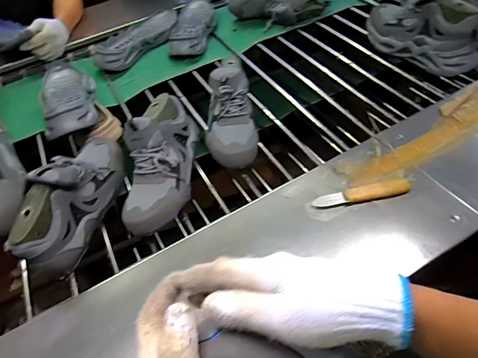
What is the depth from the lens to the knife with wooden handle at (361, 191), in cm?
56.8
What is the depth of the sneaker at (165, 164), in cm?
62.2
